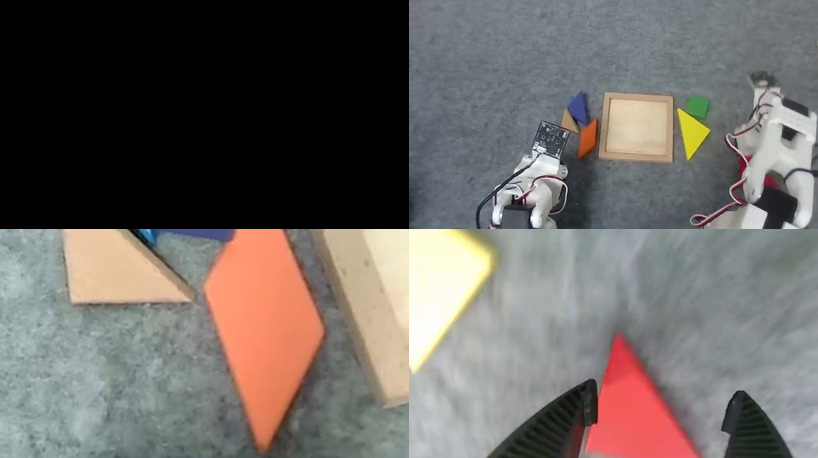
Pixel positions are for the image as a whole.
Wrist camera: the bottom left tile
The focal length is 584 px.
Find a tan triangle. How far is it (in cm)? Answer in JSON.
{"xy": [108, 260], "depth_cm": 14.7}
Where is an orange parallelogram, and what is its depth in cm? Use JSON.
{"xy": [263, 332], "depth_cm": 14.1}
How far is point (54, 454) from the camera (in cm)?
14.6
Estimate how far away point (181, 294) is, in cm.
14.8
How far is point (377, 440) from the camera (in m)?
0.14
